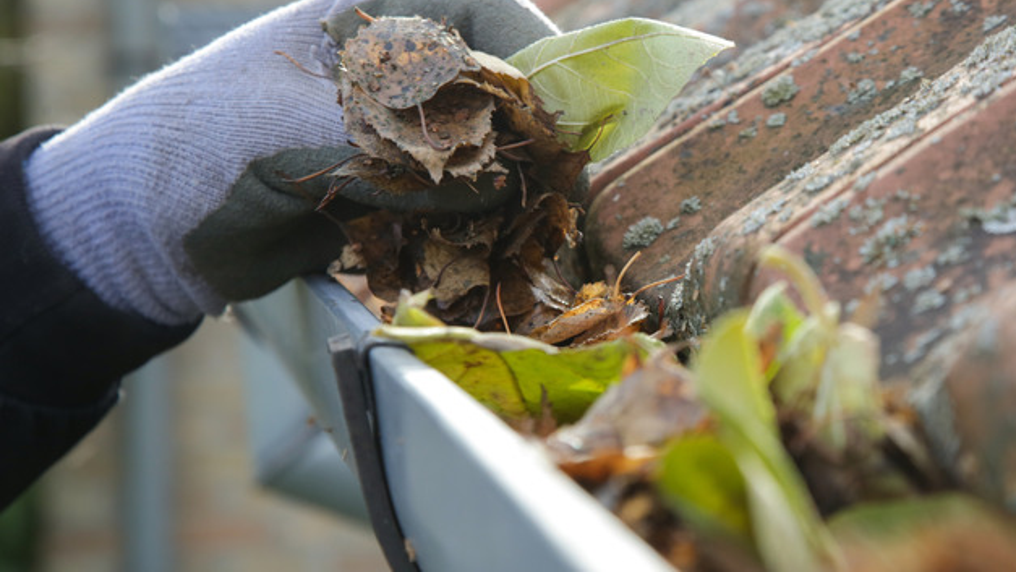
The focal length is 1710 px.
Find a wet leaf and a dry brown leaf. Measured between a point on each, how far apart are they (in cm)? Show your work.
Wet leaf: at (517, 368), depth ≈ 46.4 cm
Dry brown leaf: at (404, 60), depth ≈ 51.9 cm
Gap in the image plane ≈ 9.7 cm
Depth gap = 51.9 - 46.4 = 5.5 cm
Total distance = √(gap in the image plane² + depth gap²) = √(9.7² + 5.5²) = 11.2 cm
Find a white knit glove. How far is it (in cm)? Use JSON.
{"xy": [235, 154], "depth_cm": 59.5}
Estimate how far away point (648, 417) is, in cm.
40.6
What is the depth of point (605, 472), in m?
0.402
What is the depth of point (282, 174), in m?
0.586
